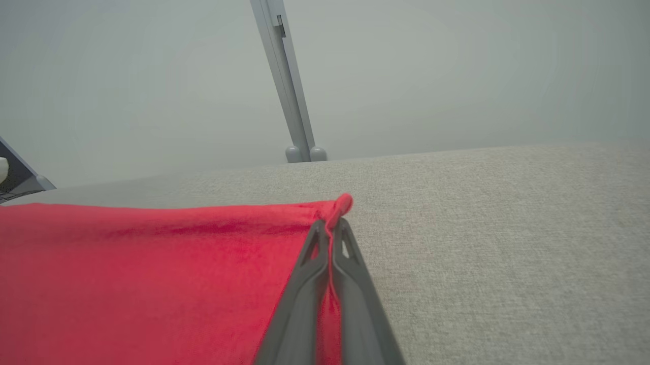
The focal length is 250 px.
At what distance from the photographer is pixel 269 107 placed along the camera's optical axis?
0.577 metres

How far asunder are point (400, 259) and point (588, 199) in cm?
16.2

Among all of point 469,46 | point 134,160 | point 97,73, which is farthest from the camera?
point 134,160

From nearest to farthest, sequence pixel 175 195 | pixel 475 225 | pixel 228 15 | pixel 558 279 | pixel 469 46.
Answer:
pixel 558 279
pixel 475 225
pixel 175 195
pixel 469 46
pixel 228 15

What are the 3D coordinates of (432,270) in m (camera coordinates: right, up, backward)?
(0.069, -0.043, -0.159)

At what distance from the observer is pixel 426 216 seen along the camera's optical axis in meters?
0.197

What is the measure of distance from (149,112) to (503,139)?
836 mm

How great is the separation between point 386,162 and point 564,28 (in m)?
0.412

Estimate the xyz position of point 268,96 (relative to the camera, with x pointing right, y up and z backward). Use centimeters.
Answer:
(-12.5, 24.0, -55.7)

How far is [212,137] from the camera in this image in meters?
0.650

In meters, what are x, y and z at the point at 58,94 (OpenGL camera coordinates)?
(-0.701, 0.289, -0.625)

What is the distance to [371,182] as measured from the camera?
25.1 centimetres

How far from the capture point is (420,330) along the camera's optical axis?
13.2 cm

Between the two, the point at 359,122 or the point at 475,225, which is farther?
the point at 359,122

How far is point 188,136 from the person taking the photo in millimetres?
660

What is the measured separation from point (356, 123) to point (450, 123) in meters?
0.195

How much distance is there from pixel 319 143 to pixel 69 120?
2.353ft

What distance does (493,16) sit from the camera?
39.2cm

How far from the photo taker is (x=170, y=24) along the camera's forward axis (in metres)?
0.485

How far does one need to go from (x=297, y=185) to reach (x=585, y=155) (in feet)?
0.959

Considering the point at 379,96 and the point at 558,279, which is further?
the point at 379,96

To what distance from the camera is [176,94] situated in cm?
58.4

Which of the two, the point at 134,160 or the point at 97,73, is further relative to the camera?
the point at 134,160
